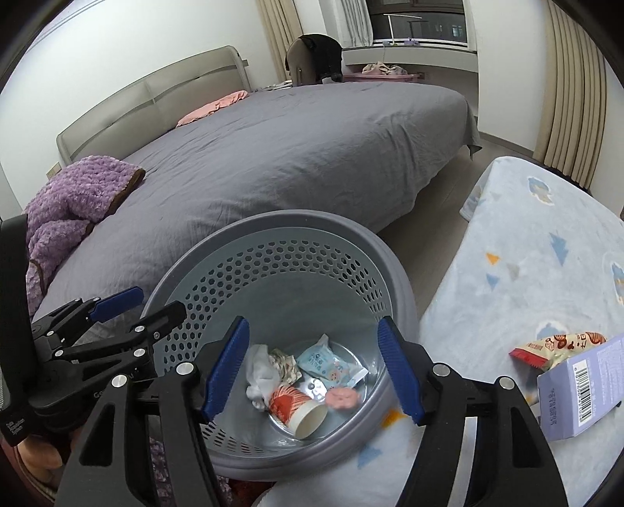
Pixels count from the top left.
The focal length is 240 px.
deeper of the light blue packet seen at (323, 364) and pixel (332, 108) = pixel (332, 108)
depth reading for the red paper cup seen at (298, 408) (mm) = 294
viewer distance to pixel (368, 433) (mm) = 112
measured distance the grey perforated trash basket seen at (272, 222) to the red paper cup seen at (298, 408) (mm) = 252
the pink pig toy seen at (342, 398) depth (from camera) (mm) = 329
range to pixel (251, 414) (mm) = 333
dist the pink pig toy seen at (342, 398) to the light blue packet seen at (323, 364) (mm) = 65
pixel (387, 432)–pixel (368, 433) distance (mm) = 19
